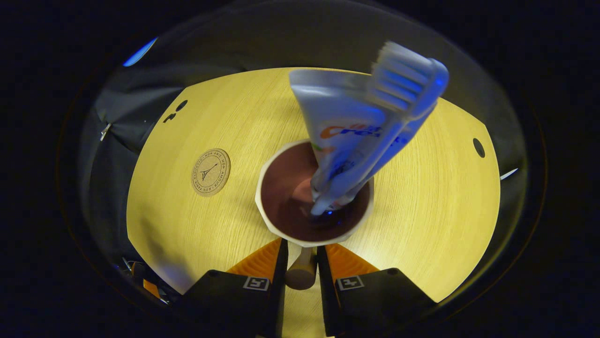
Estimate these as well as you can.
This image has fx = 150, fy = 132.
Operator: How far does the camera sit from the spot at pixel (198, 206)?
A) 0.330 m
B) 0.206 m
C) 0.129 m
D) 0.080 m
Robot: B
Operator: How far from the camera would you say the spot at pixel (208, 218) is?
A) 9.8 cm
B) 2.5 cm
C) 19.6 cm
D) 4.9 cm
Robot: C
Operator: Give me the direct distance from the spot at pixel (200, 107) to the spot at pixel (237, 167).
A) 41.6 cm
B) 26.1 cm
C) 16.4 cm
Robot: B
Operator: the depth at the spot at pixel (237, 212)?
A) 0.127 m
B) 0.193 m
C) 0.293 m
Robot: B
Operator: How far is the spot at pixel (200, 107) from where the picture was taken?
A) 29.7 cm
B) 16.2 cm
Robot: A
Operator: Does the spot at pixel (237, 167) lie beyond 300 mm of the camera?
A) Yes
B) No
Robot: B
